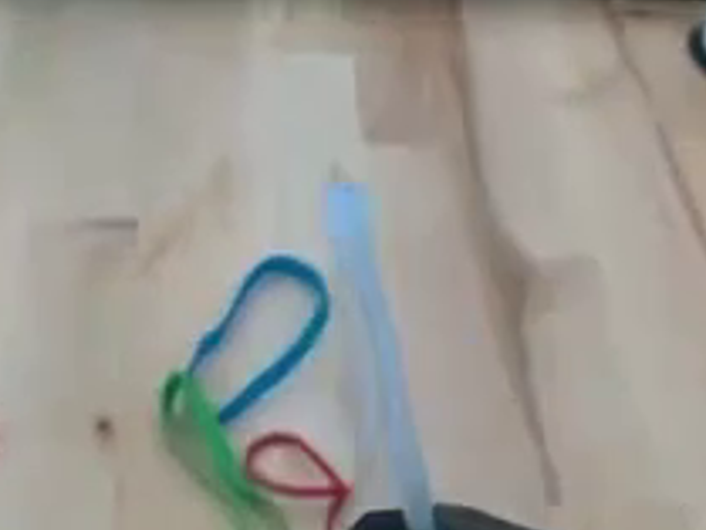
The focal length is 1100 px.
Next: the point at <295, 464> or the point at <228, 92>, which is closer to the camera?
The point at <295, 464>
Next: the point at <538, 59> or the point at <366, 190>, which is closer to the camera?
The point at <366, 190>
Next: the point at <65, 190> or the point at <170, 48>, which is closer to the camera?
The point at <65, 190>
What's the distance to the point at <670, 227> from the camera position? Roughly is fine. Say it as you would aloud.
Forty-three centimetres
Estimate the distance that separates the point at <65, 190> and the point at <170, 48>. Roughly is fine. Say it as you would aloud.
Ten centimetres
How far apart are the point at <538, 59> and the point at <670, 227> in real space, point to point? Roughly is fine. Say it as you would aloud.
Twelve centimetres
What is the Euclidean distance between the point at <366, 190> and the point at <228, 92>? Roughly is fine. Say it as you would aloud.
Eight centimetres
